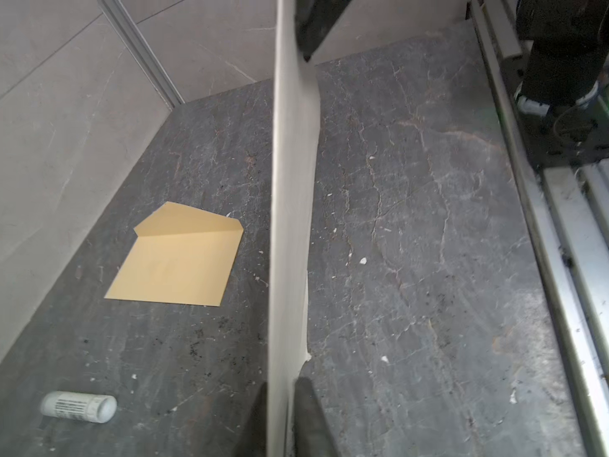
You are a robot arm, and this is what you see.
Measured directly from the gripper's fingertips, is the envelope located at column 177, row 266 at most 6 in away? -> No
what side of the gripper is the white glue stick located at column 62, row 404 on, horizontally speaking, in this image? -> Left
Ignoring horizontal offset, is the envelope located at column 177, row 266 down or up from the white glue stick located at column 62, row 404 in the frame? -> Up
